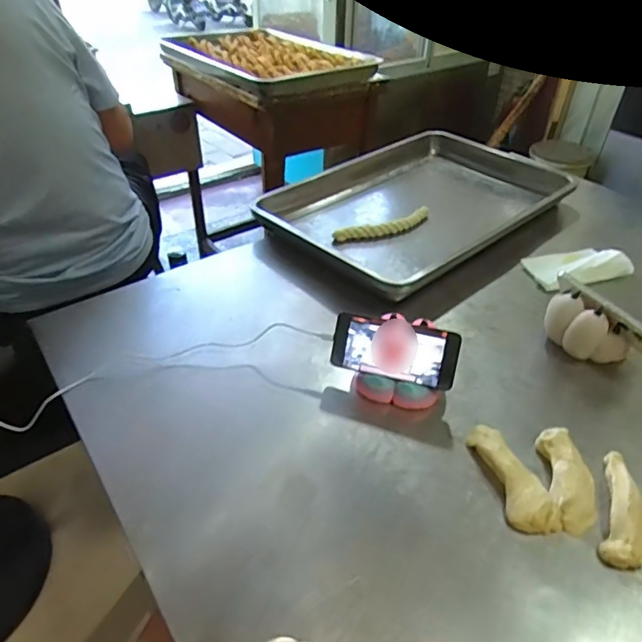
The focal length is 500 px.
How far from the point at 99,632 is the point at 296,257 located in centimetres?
89.6

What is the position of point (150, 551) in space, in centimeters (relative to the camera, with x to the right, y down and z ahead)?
(-17.3, 23.4, 50.6)

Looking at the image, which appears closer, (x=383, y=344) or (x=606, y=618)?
(x=606, y=618)

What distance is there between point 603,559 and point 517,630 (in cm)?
12.1

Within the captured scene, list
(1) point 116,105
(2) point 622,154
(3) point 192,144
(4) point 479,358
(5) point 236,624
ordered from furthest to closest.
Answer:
(2) point 622,154
(3) point 192,144
(1) point 116,105
(4) point 479,358
(5) point 236,624

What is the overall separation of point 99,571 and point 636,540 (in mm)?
1093

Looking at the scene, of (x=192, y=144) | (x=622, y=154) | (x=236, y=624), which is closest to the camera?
(x=236, y=624)

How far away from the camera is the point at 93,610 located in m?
1.079

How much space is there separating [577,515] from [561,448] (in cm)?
7.5

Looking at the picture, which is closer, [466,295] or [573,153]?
[466,295]

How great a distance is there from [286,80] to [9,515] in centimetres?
124.3

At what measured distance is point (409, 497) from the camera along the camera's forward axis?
0.553 metres

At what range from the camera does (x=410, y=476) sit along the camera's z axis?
0.579 meters

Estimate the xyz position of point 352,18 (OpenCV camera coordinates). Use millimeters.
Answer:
(133, -1261, 2079)

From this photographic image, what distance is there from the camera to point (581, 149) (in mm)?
2373

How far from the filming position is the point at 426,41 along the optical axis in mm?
2424

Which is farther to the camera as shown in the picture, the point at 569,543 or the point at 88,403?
the point at 88,403

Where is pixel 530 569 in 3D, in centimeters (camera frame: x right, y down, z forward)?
(21.1, 25.1, 50.2)

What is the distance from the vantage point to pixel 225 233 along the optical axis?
90.97 inches

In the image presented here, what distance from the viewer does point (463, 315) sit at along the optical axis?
2.655 ft

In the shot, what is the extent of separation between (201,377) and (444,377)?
1.061 feet

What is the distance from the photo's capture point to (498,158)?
1.340m

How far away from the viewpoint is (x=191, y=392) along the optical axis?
652 millimetres
